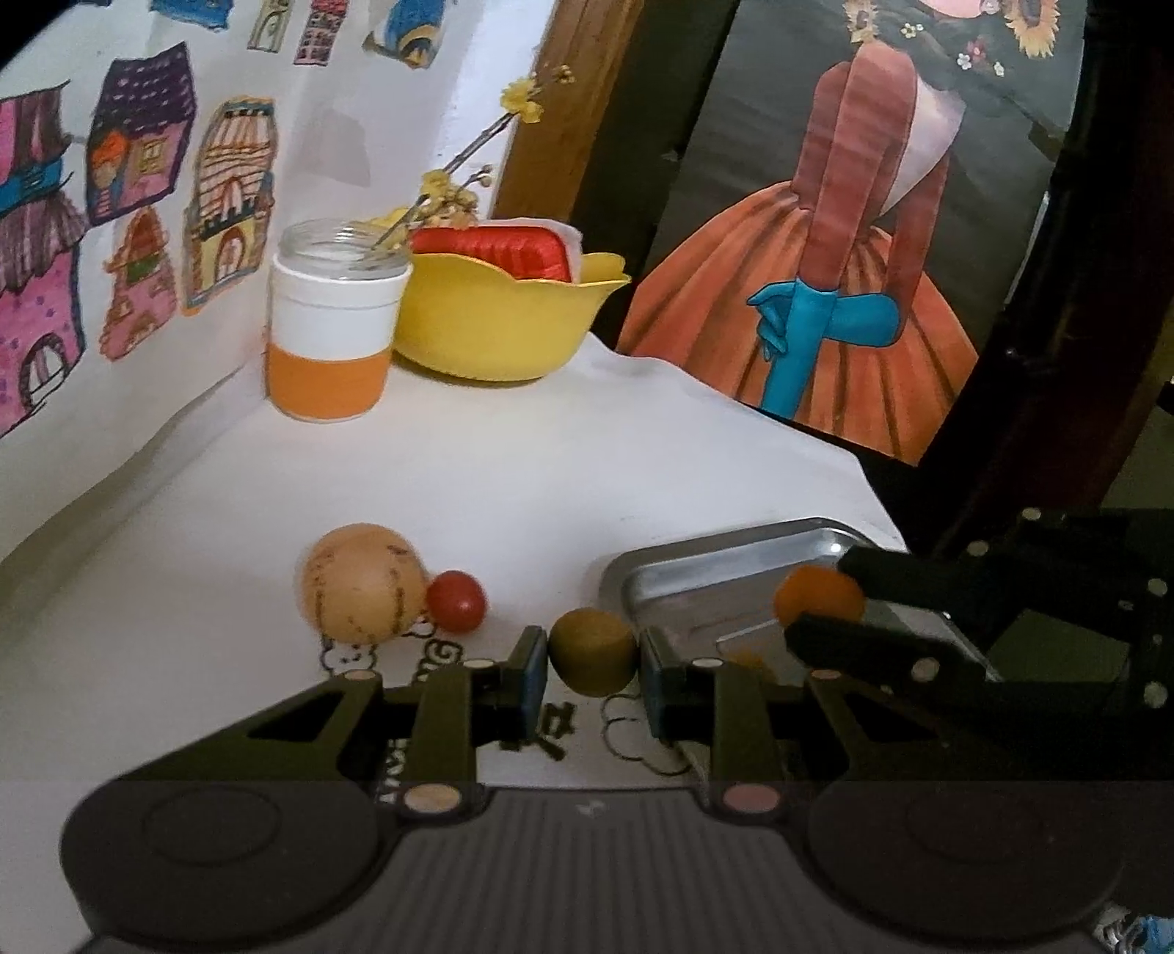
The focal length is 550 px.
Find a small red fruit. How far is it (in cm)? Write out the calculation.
Location: (457, 602)
Endpoints: (447, 633), (464, 573)
Apparent size = sqrt((464 - 447)**2 + (633 - 573)**2) = 62 px
Real size ~ 2.4 cm
Distance = focal length * real size / apparent size = 550 * 2.4 / 62 = 21.3 cm
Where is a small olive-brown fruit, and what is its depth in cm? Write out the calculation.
Location: (593, 652)
Endpoints: (592, 607), (592, 697)
Apparent size = 697 - 607 = 90 px
Real size ~ 2.7 cm
Distance = focal length * real size / apparent size = 550 * 2.7 / 90 = 16.5 cm
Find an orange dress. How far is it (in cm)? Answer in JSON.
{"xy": [871, 381], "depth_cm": 78.5}
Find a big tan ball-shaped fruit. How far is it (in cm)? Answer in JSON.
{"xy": [362, 585], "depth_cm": 17.2}
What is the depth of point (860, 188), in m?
0.610
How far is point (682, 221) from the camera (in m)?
0.662
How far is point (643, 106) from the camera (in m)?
0.570
